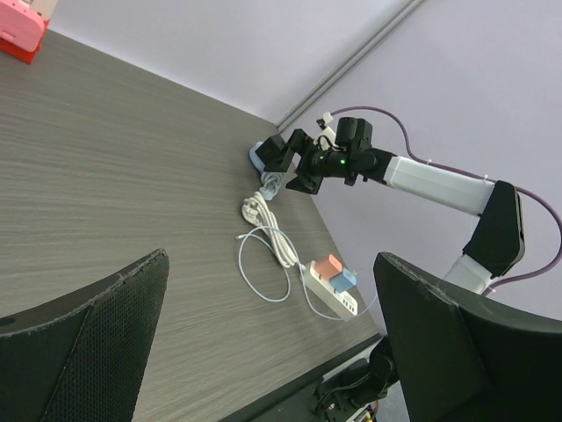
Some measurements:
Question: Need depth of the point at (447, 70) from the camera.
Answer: 34.1 in

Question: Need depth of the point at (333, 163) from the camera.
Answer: 27.7 in

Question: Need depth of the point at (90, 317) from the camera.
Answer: 3.3 in

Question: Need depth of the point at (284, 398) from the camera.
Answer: 21.3 in

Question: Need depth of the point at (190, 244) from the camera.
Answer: 22.6 in

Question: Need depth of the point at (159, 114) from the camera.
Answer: 27.8 in

